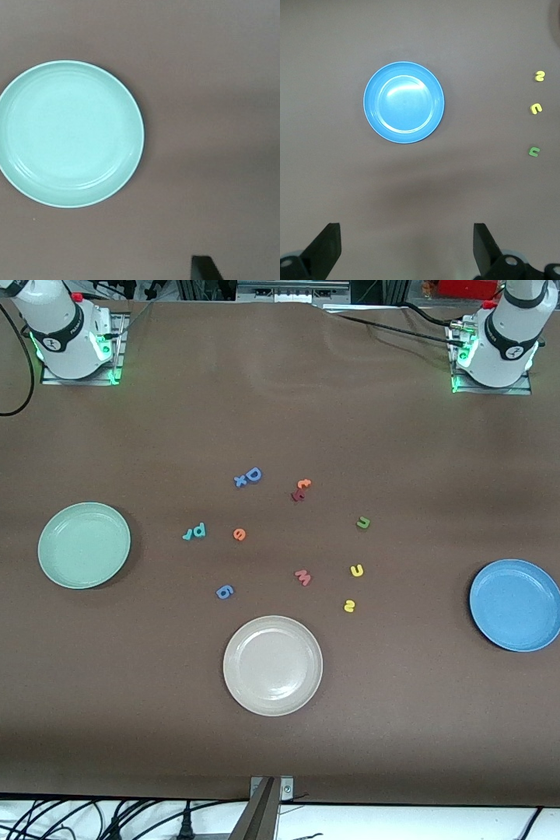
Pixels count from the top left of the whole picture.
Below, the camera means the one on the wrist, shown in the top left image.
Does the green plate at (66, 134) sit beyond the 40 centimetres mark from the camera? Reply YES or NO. YES
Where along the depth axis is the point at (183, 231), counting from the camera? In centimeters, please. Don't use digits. Fifty-eight centimetres
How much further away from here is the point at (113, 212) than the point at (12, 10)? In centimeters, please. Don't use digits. Nine centimetres
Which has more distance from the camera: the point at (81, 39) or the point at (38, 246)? The point at (38, 246)
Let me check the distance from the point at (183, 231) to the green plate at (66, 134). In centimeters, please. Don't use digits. Twenty-two centimetres
